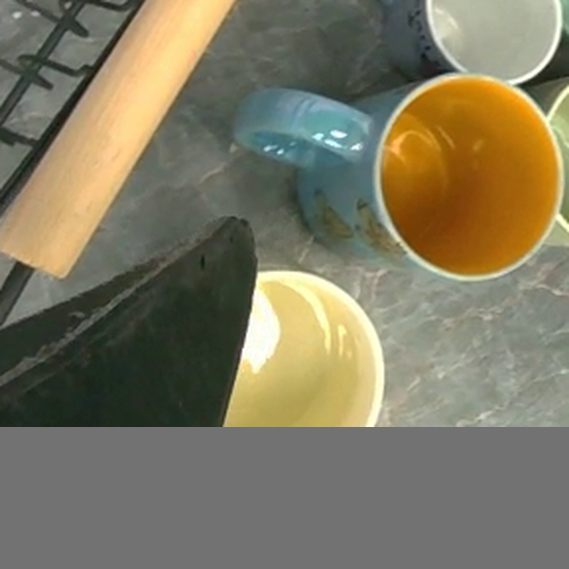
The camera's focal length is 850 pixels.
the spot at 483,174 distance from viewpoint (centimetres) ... 39.3
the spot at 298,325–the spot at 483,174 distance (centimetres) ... 10.8
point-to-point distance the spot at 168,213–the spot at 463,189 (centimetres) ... 13.8
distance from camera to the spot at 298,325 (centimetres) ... 38.7
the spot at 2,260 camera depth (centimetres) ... 40.8
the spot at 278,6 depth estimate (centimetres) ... 43.1
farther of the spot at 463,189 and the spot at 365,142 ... spot at 463,189
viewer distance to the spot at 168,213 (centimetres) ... 42.2
